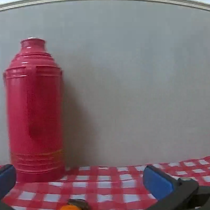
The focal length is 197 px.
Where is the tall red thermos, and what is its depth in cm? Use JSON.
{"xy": [35, 113], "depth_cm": 41.8}
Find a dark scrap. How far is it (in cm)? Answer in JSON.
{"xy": [80, 204], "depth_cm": 32.8}
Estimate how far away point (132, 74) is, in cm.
56.8
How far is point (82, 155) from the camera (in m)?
0.601
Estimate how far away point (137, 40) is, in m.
0.556
